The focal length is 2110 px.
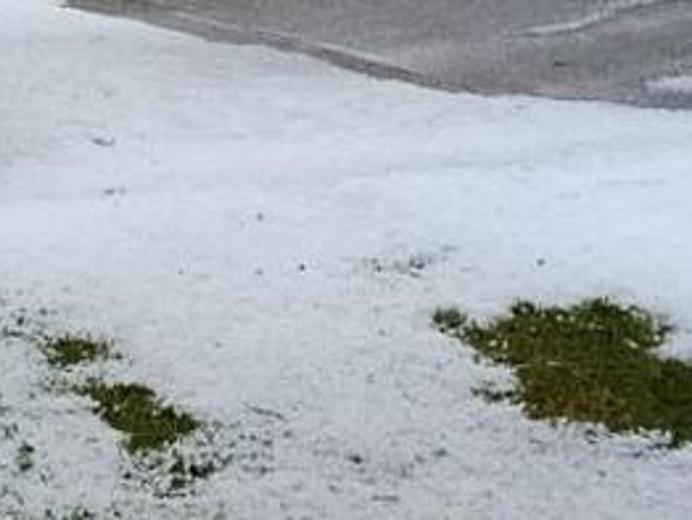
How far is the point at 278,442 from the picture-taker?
4.19m

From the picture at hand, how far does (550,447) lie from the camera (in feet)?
13.7

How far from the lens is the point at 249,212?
562cm

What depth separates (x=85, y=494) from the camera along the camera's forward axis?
3.96 metres

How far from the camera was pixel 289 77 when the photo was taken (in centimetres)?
775

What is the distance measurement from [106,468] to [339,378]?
0.63 metres

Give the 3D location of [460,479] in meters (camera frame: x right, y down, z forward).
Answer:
(0.22, 0.42, 4.02)

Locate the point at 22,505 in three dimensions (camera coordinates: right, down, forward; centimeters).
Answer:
(-60, 45, 392)

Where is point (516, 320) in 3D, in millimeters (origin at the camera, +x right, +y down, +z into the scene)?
(395, 140, 4876)

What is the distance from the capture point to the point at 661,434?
4228mm

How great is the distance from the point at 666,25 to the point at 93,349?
4531mm

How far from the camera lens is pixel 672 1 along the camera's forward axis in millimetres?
9196

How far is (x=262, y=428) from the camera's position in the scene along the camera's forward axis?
14.0 ft

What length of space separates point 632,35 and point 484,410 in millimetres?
4391

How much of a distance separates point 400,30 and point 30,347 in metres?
4.31

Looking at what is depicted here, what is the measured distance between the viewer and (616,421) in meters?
4.31

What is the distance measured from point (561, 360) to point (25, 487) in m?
1.27
